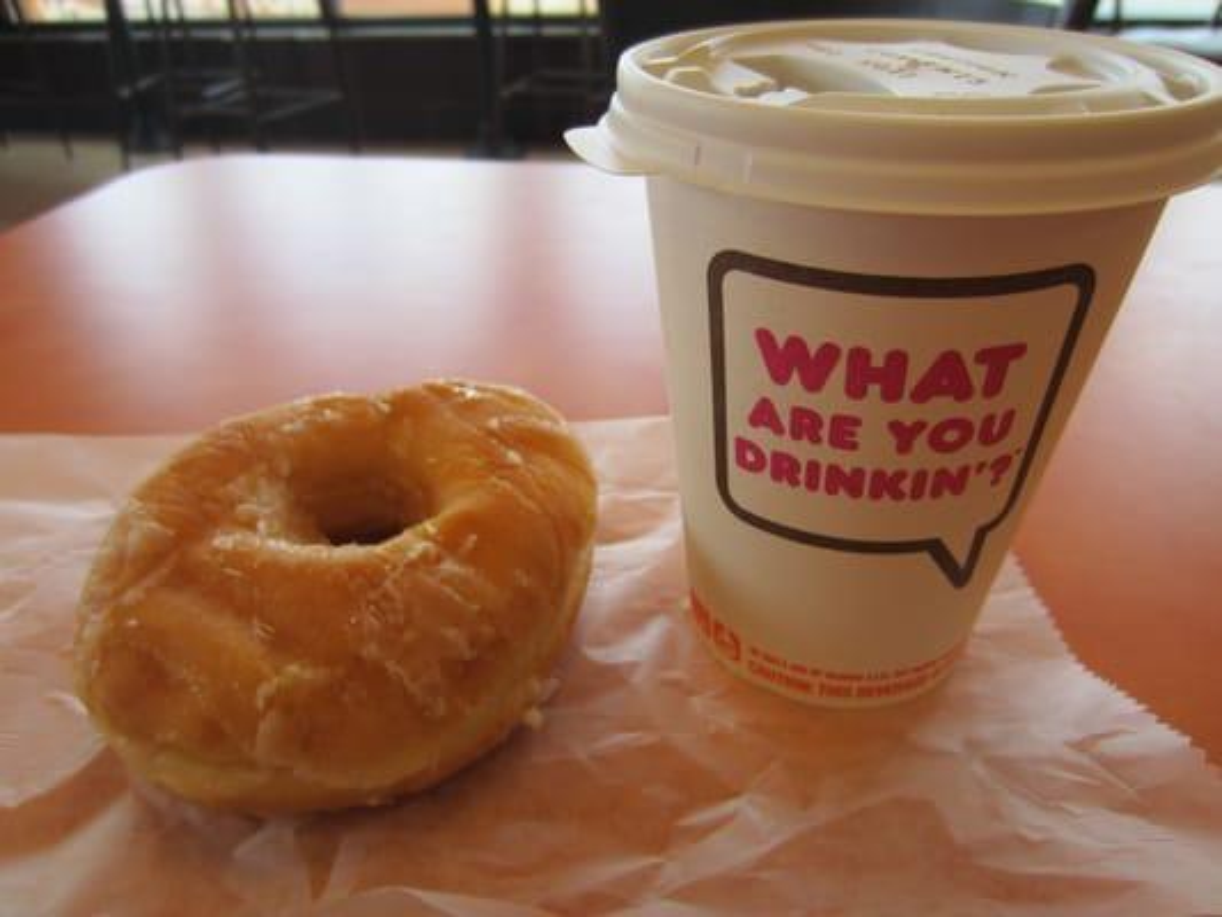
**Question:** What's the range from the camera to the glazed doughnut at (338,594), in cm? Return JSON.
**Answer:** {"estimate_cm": 20.3}

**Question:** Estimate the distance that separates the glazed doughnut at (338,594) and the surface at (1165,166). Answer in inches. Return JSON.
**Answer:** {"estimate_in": 5.6}

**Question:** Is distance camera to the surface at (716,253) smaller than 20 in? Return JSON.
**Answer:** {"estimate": true}

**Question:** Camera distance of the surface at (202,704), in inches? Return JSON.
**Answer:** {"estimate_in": 7.6}

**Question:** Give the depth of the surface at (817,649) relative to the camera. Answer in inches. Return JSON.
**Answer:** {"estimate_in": 8.8}

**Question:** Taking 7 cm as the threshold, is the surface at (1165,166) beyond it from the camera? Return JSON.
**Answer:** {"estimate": true}

